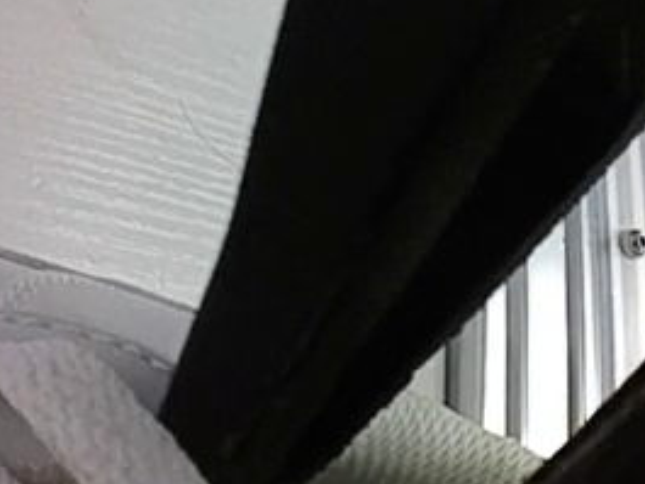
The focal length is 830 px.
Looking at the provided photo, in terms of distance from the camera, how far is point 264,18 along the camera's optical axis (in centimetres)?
23.0

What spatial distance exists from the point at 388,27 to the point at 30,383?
0.043 m

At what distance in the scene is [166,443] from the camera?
0.216 feet

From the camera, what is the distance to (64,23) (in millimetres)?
191

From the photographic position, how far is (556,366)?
0.257 meters

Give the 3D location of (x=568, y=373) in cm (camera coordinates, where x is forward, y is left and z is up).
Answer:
(25.9, -7.9, -4.3)

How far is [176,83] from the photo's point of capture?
8.18 inches

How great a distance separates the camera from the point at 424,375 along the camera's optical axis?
0.238m

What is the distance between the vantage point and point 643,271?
29.1 cm

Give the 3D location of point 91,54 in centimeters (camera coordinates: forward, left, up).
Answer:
(19.4, 5.7, 4.5)

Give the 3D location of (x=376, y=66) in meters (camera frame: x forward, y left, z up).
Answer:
(0.046, -0.003, 0.010)

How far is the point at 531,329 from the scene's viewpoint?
0.834 feet

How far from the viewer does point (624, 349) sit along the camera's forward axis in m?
0.277
